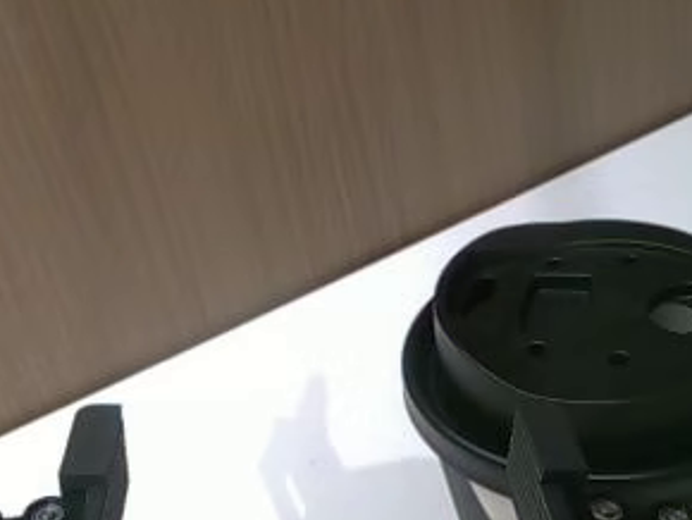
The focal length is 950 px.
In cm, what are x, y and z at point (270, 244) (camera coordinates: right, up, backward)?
(-3.5, 0.7, -43.1)

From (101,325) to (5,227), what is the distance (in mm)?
70

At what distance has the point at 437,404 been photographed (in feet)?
0.721

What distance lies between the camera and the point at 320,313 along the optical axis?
1.503 ft

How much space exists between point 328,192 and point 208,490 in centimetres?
14.4

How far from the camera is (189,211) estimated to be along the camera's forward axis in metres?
0.397

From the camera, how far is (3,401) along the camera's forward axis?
40.6cm

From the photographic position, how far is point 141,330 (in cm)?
42.3

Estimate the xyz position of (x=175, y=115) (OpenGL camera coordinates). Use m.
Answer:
(-0.068, 0.057, -0.368)

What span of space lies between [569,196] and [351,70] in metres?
0.162

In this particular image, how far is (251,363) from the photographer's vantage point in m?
0.434

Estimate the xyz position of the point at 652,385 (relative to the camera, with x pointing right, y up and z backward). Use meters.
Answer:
(0.062, -0.025, -0.196)

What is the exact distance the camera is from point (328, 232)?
1.463ft

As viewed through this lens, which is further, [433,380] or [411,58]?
[411,58]

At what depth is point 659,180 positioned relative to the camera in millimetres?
502

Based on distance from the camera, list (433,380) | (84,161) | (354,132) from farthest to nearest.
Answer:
(354,132)
(84,161)
(433,380)

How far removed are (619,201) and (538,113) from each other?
2.59 inches

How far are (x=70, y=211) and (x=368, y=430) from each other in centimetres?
14.9

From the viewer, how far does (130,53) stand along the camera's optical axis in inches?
13.59

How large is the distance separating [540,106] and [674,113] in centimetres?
10.8

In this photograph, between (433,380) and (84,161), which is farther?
(84,161)

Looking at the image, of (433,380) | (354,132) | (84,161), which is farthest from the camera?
(354,132)
